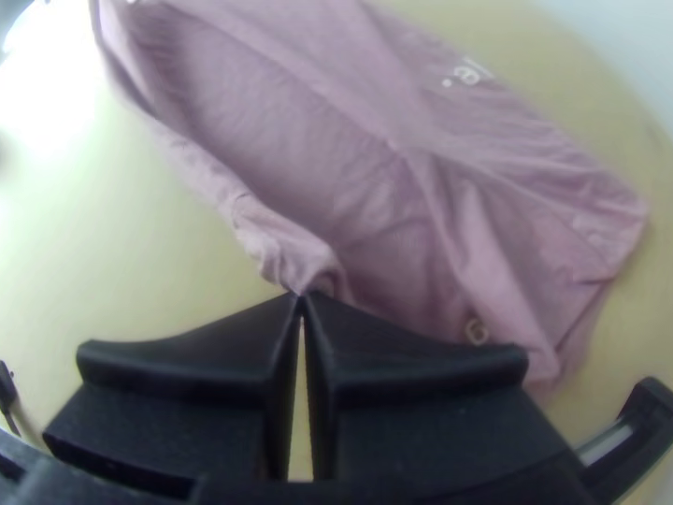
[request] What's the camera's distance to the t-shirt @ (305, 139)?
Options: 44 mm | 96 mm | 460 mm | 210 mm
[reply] 210 mm
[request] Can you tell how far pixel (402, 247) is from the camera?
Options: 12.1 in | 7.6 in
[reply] 7.6 in
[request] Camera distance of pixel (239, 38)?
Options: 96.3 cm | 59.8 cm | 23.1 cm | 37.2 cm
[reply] 23.1 cm
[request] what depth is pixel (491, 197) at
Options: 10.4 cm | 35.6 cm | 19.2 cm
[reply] 19.2 cm
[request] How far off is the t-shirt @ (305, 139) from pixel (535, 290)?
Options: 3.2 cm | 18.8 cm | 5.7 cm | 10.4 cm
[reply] 18.8 cm
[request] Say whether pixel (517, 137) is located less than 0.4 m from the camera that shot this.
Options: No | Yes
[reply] Yes
